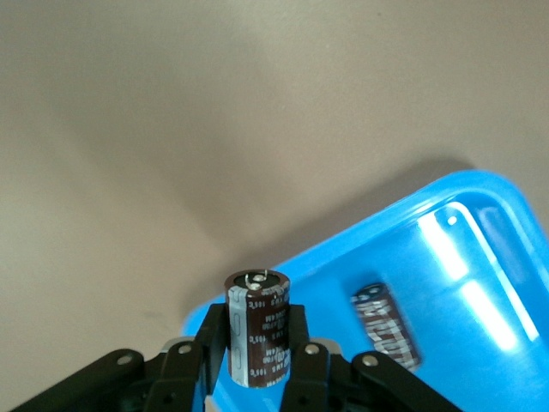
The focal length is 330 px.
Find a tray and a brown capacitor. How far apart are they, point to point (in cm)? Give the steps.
Tray: pixel (446, 343), depth ≈ 25.5 cm
Brown capacitor: pixel (257, 330), depth ≈ 14.2 cm
Offset across the image ≈ 14.9 cm
Depth offset = 25.5 − 14.2 = 11.3 cm
Straight-line distance = √(offset across the image² + depth offset²) = √(14.9² + 11.3²) = 18.7 cm
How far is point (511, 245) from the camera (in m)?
0.219
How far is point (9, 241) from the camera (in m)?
0.303
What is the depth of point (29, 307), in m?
0.312
